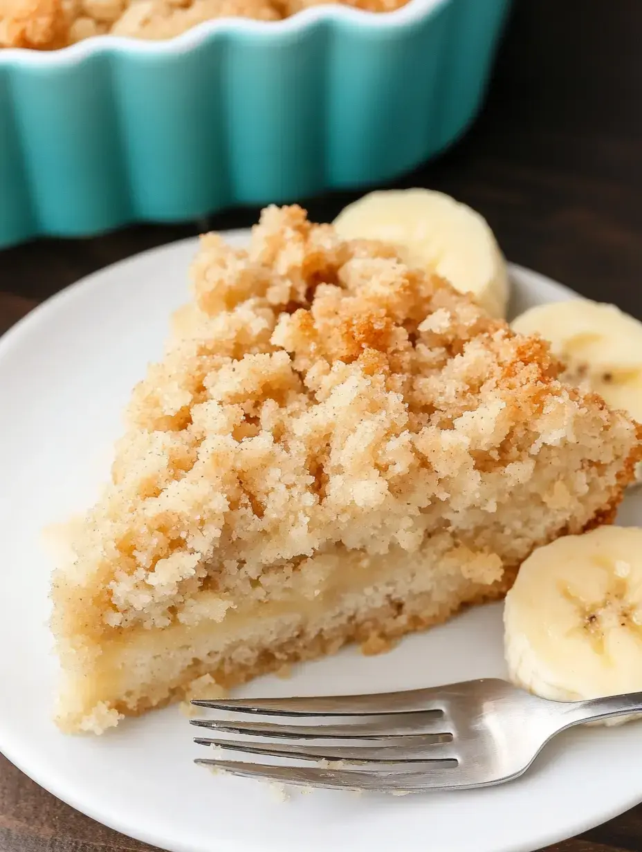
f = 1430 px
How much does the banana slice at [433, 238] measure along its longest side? ~1.3 inches
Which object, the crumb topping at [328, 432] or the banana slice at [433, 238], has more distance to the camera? the banana slice
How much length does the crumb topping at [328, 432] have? ~3.6 inches
